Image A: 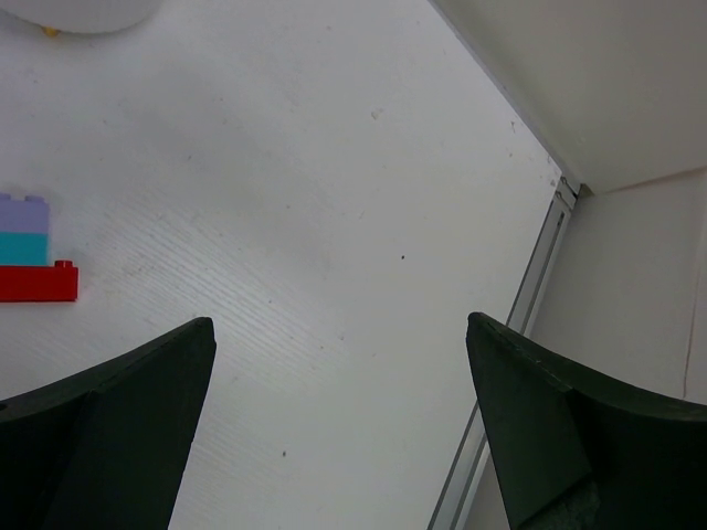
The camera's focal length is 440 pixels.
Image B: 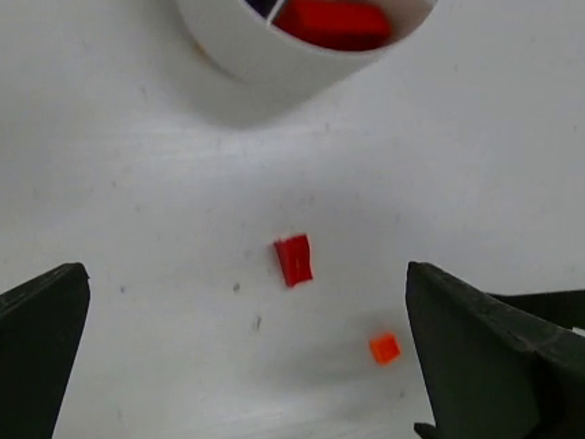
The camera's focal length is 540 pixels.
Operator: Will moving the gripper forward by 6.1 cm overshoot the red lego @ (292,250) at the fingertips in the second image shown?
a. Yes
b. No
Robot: b
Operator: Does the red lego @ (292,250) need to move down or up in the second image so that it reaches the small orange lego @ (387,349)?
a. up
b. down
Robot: b
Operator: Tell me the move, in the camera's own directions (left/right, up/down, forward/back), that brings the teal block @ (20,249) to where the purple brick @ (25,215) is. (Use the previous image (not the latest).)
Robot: right 0.1 cm; up 1.9 cm; forward 0.3 cm
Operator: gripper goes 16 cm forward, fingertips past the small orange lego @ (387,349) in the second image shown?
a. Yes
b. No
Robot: a
